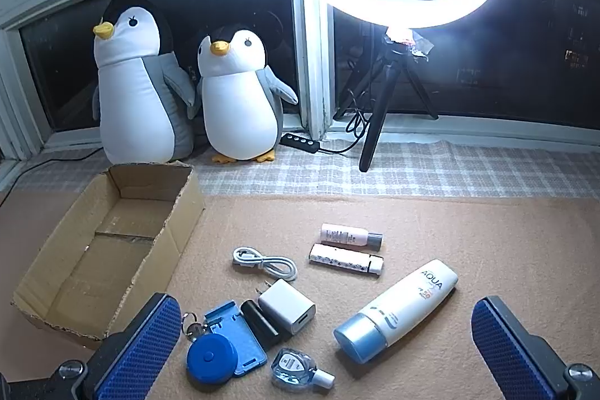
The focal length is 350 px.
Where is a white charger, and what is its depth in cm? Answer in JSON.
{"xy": [281, 301], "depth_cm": 32.2}
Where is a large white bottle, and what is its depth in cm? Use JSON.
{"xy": [417, 293], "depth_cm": 31.8}
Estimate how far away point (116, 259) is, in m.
0.386
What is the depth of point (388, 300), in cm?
31.2
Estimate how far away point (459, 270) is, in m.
0.367
